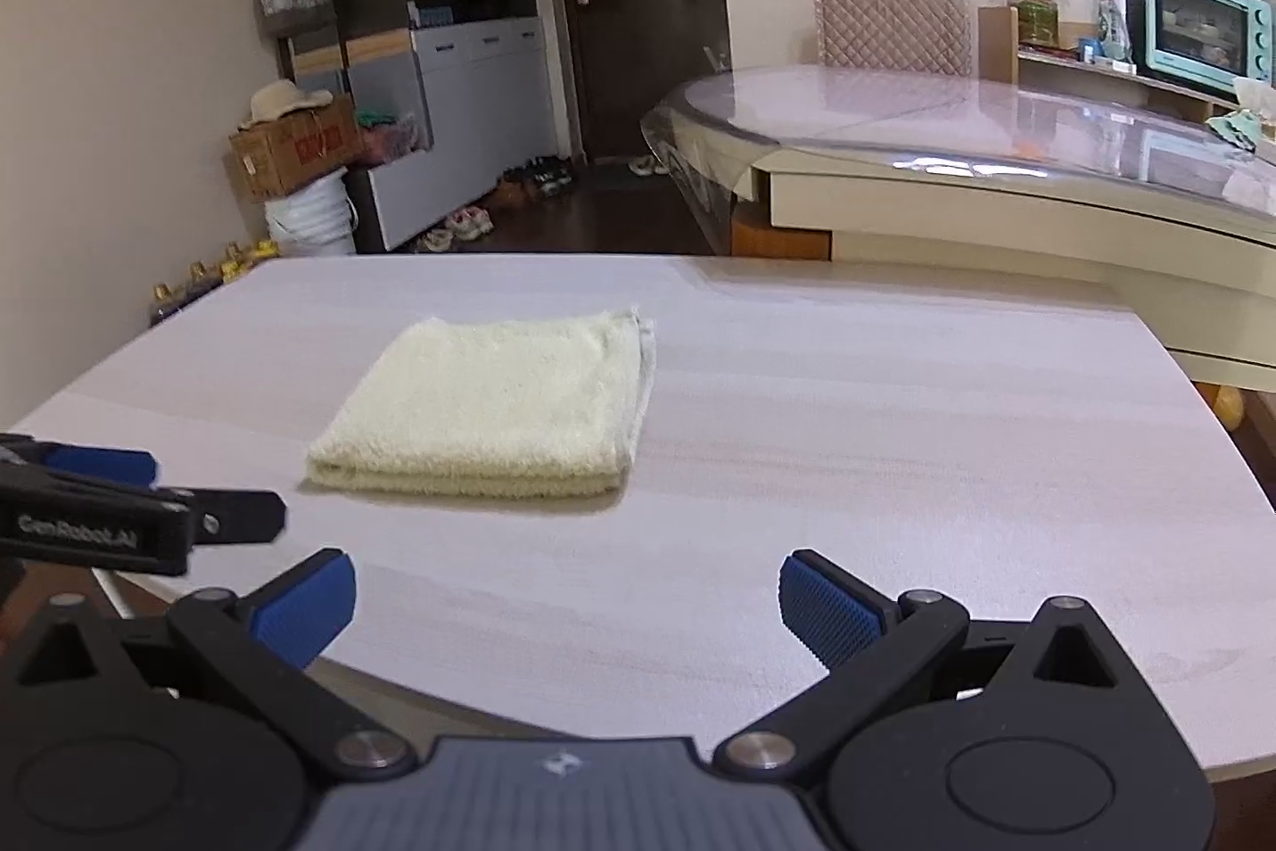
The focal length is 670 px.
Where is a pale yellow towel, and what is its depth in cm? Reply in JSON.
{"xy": [506, 408], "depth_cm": 30.5}
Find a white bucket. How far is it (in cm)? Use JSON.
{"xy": [312, 223], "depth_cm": 197.4}
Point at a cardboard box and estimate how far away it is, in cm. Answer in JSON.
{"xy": [277, 158], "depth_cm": 181.1}
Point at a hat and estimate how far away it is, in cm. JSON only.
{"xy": [283, 98], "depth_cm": 186.6}
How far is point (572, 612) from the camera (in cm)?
21.6
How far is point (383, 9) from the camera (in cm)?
216.4
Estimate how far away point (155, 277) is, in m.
1.73
